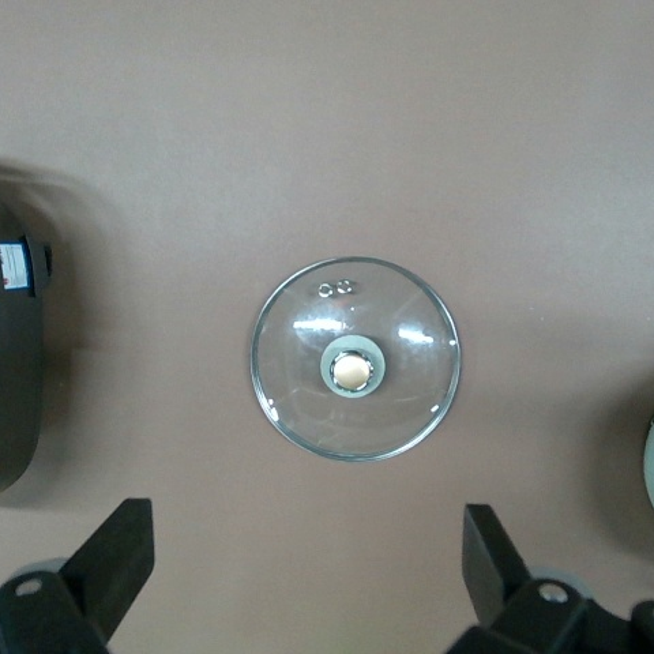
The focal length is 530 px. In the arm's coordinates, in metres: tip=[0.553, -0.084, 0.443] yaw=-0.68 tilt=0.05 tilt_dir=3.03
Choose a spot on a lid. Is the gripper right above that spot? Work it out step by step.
Lid: pixel (354, 357)
Spot straight below the gripper: (348, 347)
Error right in the image ≈ 0.007 m
Error up in the image ≈ -0.009 m
Image right, in the arm's axes = (cos(yaw), sin(yaw)) = (cos(-0.68), sin(-0.68)) = (0.778, -0.629)
Image up, in the arm's axes = (-sin(yaw), cos(yaw)) = (0.629, 0.778)
Move = error right · image right + error up · image up = 0.007 · (0.778, -0.629) + (-0.009) · (0.629, 0.778) = (0.000, -0.011) m
Target = tip + move = (0.553, -0.084) + (0.000, -0.011) = (0.553, -0.095) m
Distance to move = √(0.000² + (-0.011)²) = 0.011 m
Lined up (within 0.02 m)? 0.011 < 0.02, so yes
